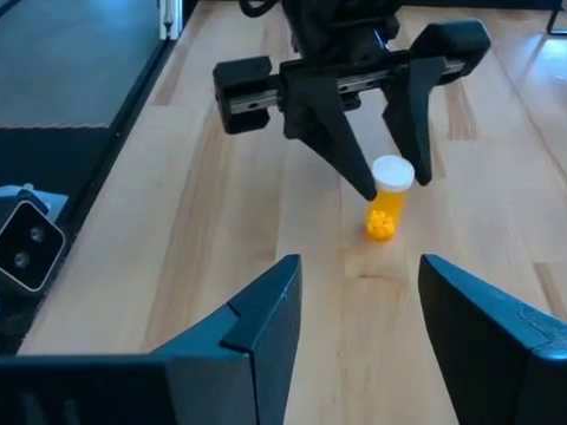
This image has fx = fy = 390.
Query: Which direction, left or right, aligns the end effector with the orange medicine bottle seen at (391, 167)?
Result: Right.
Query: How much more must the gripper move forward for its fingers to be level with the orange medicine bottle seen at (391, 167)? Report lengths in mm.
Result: 134 mm.
